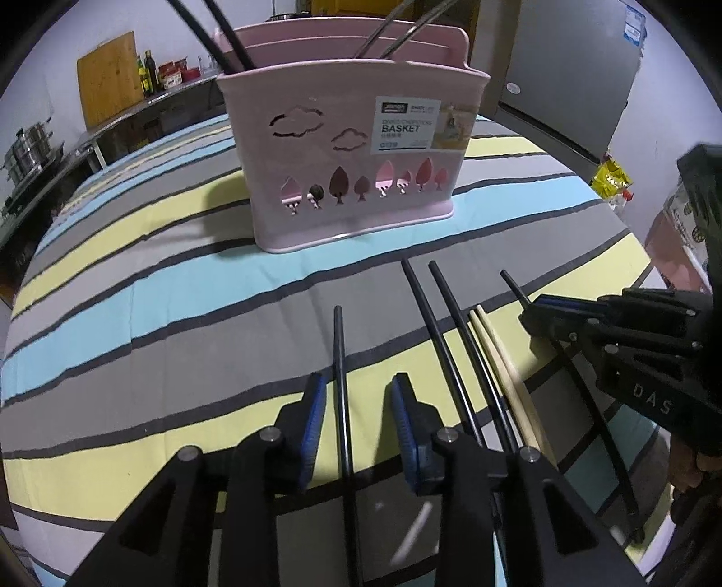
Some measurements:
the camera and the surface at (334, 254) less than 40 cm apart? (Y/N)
Y
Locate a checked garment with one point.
not in the image
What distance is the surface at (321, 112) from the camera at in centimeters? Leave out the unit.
10.4
